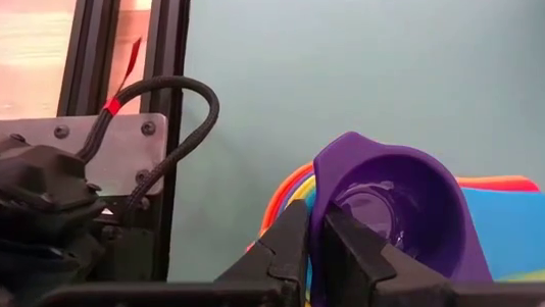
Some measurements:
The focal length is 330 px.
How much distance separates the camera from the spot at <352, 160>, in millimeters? 102 millimeters or so.
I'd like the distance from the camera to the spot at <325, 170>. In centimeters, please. 9.9 centimeters, roughly.
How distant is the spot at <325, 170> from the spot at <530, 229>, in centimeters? I get 11.2 centimeters.
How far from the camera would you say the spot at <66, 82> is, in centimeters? 23.8 centimeters from the camera.
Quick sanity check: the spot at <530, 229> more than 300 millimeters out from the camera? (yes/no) No
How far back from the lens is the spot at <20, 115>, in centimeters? Its depth is about 24.4 centimeters.
